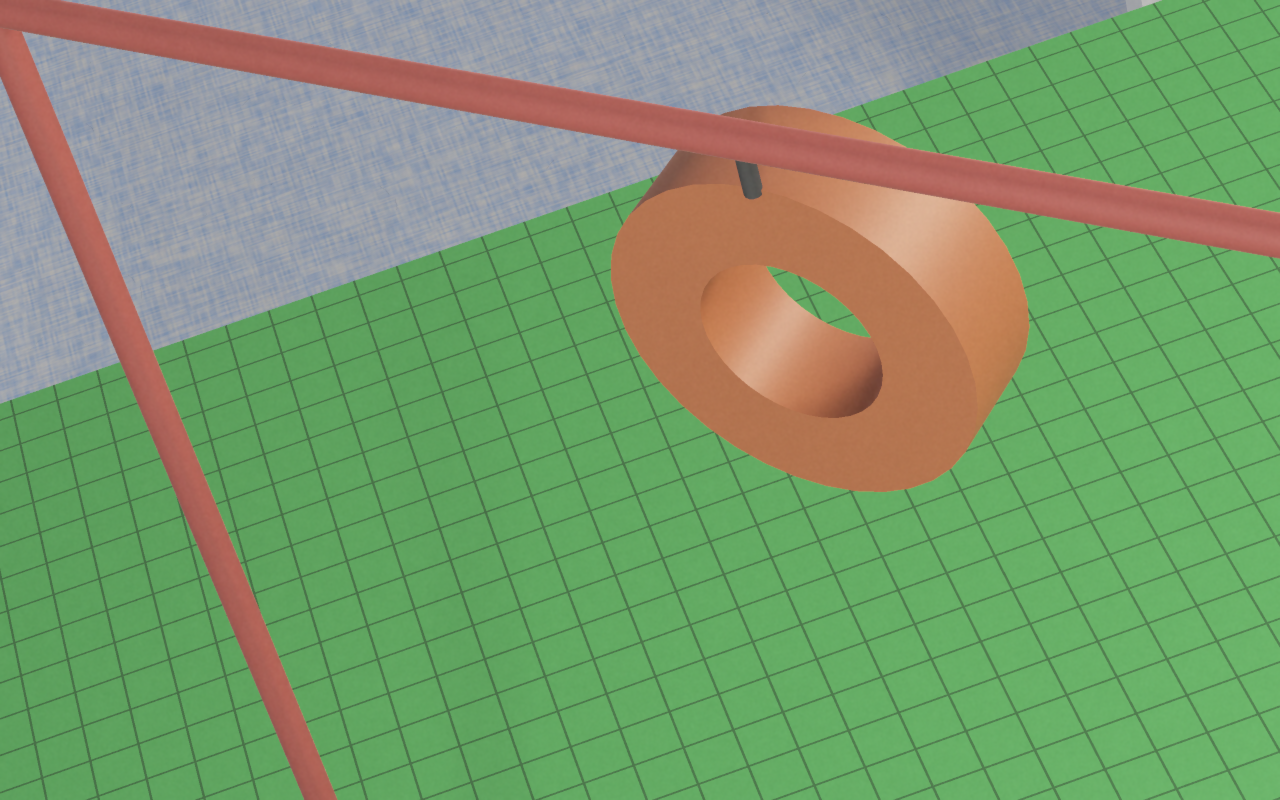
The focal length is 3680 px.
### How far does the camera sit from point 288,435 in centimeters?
118.2

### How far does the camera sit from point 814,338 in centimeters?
59.7

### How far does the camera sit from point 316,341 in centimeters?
121.3

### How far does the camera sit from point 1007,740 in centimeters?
102.6

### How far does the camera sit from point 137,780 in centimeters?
108.5

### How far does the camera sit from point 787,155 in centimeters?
54.1

